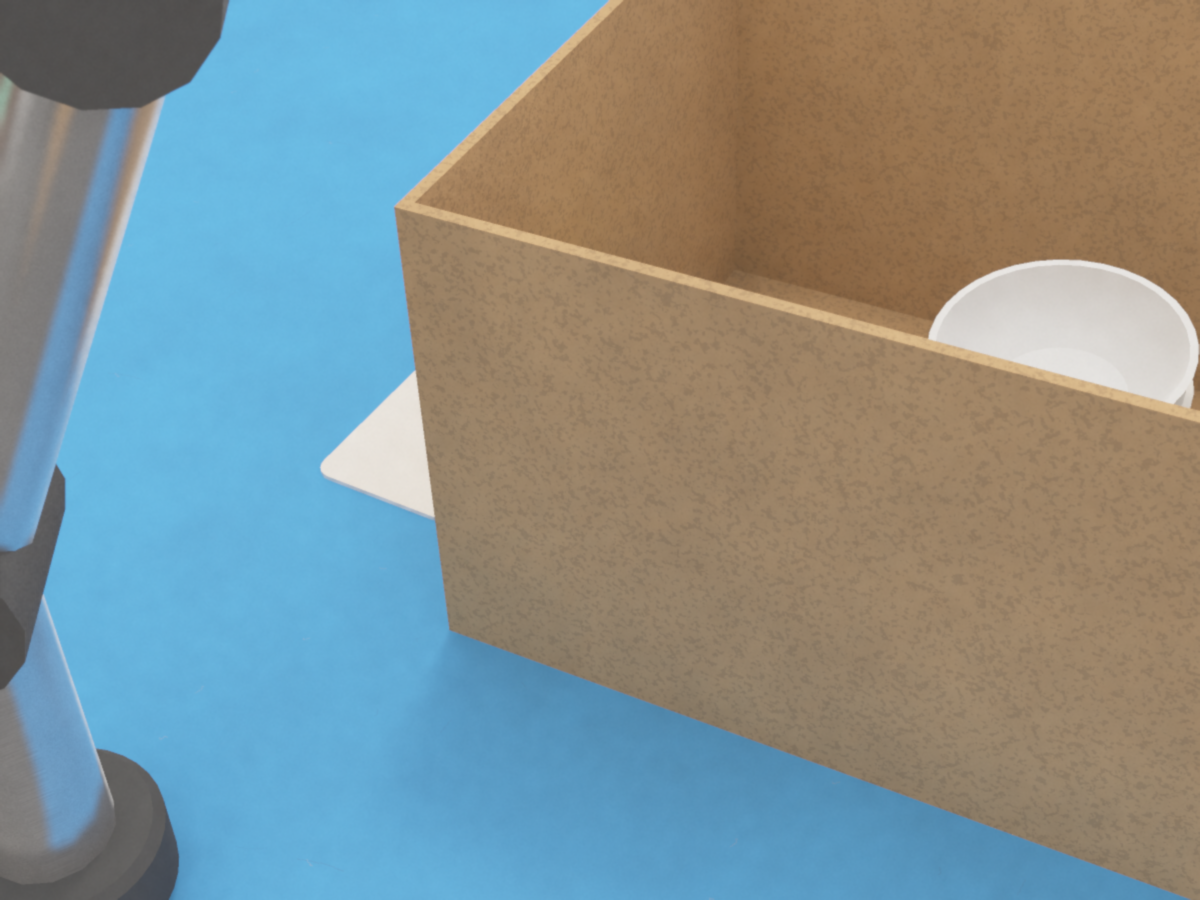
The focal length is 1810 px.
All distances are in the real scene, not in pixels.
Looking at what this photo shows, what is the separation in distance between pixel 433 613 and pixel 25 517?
27.2cm

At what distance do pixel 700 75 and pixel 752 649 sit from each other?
0.982 ft

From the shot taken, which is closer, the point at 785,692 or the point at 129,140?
the point at 129,140

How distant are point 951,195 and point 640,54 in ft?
0.622

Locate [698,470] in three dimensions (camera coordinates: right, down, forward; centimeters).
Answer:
(3.6, 0.7, 65.8)

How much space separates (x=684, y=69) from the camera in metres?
0.841

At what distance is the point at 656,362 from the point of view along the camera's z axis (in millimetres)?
634

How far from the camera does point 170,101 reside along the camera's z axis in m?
1.147

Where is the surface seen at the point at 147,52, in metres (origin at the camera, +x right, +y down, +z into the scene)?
(-0.107, -0.094, 0.430)

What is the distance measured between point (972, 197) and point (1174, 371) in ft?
0.704

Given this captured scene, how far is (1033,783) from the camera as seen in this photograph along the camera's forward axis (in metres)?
0.676

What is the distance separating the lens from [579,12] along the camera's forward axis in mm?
1217

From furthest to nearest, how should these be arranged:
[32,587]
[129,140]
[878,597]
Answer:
[878,597]
[32,587]
[129,140]

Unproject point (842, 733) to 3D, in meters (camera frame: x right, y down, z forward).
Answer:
(0.095, 0.111, 0.710)

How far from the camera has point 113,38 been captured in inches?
16.81

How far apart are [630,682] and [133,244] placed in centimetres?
44.3

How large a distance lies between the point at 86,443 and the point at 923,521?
458mm

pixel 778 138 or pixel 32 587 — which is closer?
pixel 32 587

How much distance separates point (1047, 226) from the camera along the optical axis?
0.875 metres

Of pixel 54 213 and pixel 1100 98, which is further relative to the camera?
pixel 1100 98

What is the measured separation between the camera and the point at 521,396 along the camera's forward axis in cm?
67.8

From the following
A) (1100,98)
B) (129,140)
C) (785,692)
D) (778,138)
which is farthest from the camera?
(778,138)

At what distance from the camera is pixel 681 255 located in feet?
2.968
